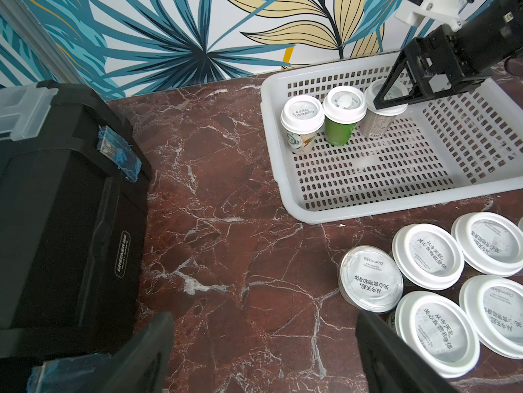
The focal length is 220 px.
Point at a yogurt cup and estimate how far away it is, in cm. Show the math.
Pixel: (302, 116)
Edge pixels: (286, 129), (324, 116)
Size in pixels = sqrt((324 - 286)^2 + (129 - 116)^2) = 40 px
Physical size ≈ 6.4 cm
Distance from the camera = focal length * physical size / size in pixels = 220 * 6.4 / 40 = 35.2 cm
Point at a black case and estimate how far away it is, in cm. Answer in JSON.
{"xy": [49, 210], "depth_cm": 21.1}
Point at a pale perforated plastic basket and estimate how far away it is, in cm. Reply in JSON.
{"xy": [463, 146], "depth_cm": 36.8}
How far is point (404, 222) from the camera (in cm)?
35.2
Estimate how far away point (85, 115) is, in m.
0.280
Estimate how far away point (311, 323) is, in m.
0.296
